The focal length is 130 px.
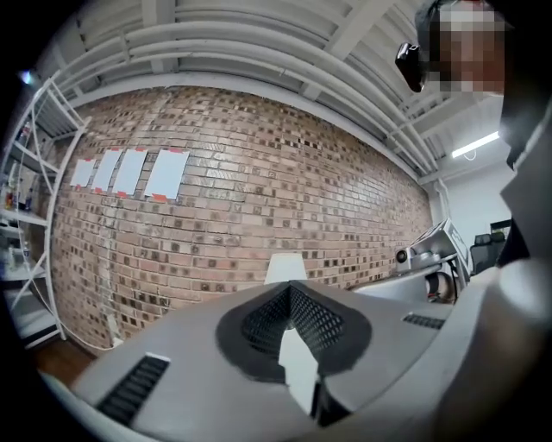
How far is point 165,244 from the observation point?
1.676ft

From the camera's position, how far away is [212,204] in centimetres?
63.4

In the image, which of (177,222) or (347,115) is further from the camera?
(347,115)

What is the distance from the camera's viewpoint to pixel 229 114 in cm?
75.3

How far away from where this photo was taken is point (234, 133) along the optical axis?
2.433 feet

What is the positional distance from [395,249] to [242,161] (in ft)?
5.488

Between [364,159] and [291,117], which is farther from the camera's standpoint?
[364,159]

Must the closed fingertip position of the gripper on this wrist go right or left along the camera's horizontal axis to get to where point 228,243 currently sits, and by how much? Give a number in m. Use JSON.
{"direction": "left", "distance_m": 0.298}

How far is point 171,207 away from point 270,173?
1.960ft

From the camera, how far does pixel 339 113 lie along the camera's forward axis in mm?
1243

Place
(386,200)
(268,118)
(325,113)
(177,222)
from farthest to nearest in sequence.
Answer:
1. (386,200)
2. (325,113)
3. (268,118)
4. (177,222)

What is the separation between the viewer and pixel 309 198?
850mm

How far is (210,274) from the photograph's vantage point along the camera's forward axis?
0.569m

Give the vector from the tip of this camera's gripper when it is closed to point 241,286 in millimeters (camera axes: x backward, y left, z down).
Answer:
(-504, 235, 312)

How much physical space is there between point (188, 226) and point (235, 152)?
1.661 feet

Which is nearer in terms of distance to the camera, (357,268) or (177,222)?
(177,222)

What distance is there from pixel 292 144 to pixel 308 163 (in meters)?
0.184

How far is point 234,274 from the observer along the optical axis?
612mm

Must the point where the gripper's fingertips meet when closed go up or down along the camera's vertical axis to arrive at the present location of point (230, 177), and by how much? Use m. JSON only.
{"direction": "up", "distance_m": 0.276}

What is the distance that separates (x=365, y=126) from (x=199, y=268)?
2433 millimetres

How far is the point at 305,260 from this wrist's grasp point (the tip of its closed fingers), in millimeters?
697

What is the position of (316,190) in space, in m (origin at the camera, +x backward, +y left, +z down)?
(-0.883, -0.214, -0.182)

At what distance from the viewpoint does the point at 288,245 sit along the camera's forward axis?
74.2 cm

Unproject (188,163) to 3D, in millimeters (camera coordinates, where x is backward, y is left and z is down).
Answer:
(-613, 554, -303)

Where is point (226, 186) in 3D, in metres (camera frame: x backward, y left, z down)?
(-0.675, 0.327, -0.164)

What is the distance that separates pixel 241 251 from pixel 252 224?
153 millimetres

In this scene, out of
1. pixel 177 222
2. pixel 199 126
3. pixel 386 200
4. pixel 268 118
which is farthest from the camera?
pixel 386 200
